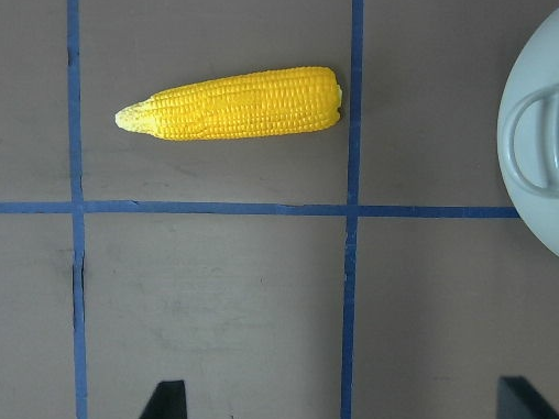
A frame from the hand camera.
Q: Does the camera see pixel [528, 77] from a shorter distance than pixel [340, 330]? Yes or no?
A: Yes
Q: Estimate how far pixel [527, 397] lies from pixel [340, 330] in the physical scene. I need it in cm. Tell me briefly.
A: Approximately 33.1 cm.
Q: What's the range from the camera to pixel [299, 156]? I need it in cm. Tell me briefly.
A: Pixel [299, 156] sits about 44.1 cm away.
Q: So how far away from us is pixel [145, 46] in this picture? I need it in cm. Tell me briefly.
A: The depth is 43.5 cm.
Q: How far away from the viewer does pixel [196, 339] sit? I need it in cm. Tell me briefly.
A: I'd estimate 45.9 cm.
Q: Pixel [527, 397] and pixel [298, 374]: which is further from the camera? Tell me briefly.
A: It's pixel [298, 374].
